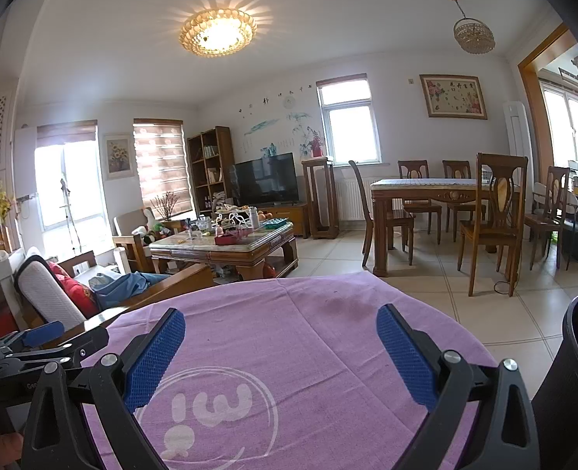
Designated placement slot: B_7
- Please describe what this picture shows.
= The picture shows a bright living and dining area with wooden furniture, viewed over a purple cloth-covered surface with gripper fingers visible in the foreground.
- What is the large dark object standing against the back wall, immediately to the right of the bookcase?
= It is a flat-screen television.
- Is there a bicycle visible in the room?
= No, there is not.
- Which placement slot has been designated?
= Slot B_7.
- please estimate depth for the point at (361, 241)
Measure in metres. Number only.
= 3.00
